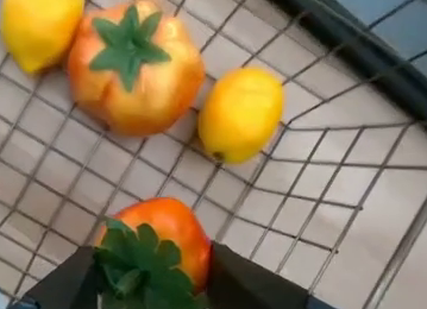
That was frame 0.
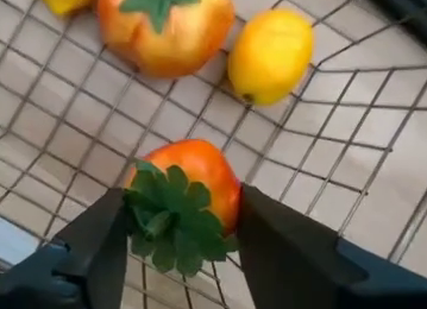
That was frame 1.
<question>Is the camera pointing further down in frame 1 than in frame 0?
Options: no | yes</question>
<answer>yes</answer>
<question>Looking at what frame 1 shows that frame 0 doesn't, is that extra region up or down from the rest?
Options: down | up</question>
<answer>down</answer>
